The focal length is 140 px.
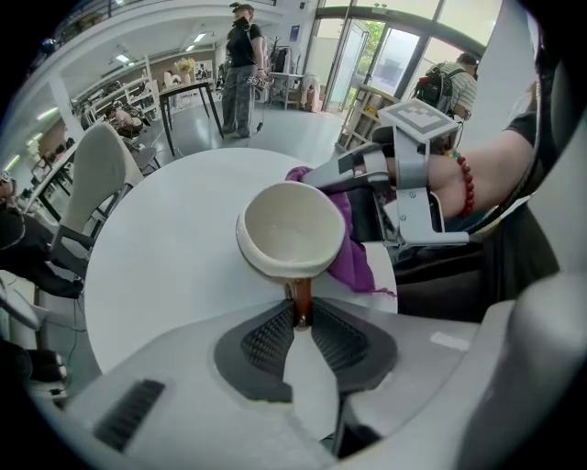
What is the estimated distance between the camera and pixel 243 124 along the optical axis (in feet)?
4.696

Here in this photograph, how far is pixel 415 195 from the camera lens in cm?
11.9

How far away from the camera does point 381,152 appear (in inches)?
5.47

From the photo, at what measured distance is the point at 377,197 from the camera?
0.559ft

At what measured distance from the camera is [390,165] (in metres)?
0.137

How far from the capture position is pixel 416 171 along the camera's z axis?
0.110 metres

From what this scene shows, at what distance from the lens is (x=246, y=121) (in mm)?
1409

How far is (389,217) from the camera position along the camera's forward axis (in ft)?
0.462

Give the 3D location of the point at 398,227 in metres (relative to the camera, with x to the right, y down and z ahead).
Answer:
(0.111, -0.005, 0.133)

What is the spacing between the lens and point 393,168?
135mm
